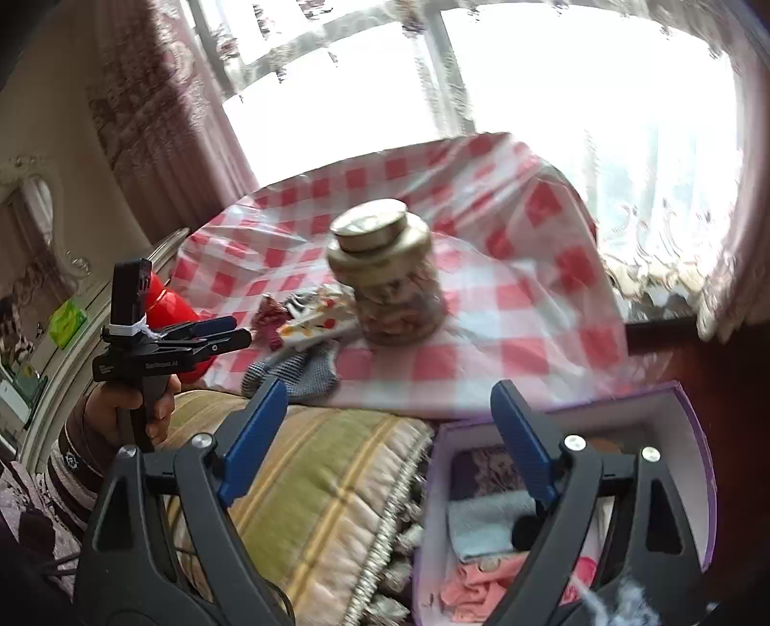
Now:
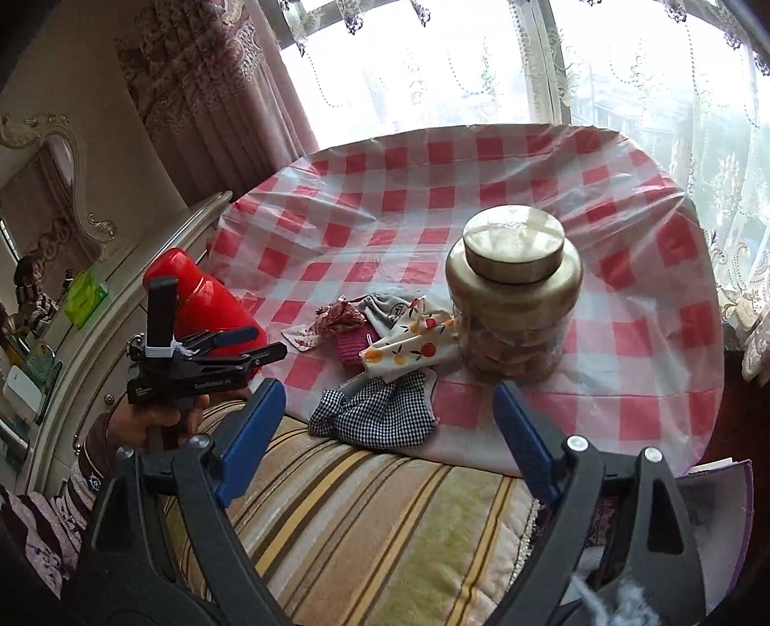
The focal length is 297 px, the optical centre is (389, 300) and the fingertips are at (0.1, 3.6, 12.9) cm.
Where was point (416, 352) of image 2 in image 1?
[320, 326]
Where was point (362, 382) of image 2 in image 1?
[282, 354]
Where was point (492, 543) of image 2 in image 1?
[369, 456]
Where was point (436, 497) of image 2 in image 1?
[327, 423]
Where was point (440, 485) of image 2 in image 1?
[332, 416]
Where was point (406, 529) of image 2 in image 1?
[298, 443]
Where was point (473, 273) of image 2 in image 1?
[342, 251]
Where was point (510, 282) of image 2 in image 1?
[368, 249]
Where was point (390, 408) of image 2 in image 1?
[302, 371]
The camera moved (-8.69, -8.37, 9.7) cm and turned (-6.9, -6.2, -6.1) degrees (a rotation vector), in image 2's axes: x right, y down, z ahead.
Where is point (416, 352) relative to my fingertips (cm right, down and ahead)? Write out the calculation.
Match in image 1: (320, 326)
Lens distortion: small
With the camera's turn undone = (320, 326) rotated by (6.9, 6.2, 6.1) degrees = (353, 284)
Parallax in y = 284 - 352 = -68 px
Pixels from centre = 284 - 300 = -16 px
Depth = (focal length * move down - pixels from centre * move ahead) / parallax = (297 * (-8.37) - (-16) * 9.7) / (-68) = (-2485.89 - (-155.2)) / (-68) = -2330.69 / (-68) = 34.3 cm
Right of the camera = (x - centre x) * depth / focal length = (416 - 389) * 34.3 / 297 = 3.1 cm
Down from the camera = (y - centre y) * depth / focal length = (352 - 300) * 34.3 / 297 = 6.0 cm
Offset = (right, down, depth) - fingertips = (3.1, 6.0, 34.3) - (0.1, 3.6, 12.9) = (3.0, 2.4, 21.4) cm
Would closing now pinch that exact spot? no
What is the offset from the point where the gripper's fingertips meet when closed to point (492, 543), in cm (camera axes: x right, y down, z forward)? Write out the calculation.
Match in image 1: (369, 456)
Lens distortion: too large to triangulate
Estimated depth ≈ 16.7 cm
Right of the camera ≈ 8.3 cm
Down from the camera ≈ 19.7 cm
Offset = (right, down, depth) - fingertips = (8.3, 19.7, 16.7) - (0.1, 3.6, 12.9) = (8.2, 16.1, 3.8) cm
Would closing now pinch that exact spot? no
